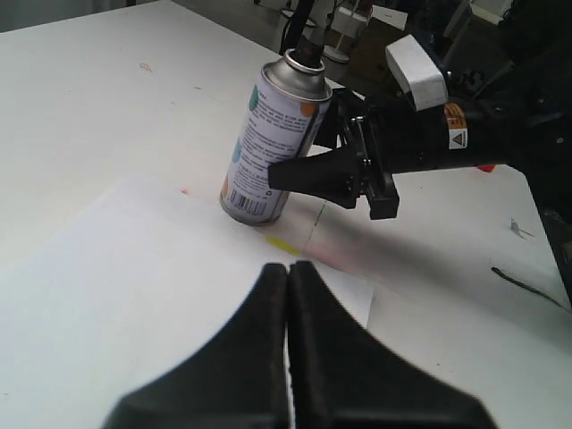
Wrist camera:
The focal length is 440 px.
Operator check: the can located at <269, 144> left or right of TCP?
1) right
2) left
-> 2
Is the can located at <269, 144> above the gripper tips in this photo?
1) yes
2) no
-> 1
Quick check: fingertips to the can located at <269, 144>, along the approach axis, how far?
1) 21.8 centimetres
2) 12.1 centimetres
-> 1
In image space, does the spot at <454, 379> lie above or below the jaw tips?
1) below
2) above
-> 1
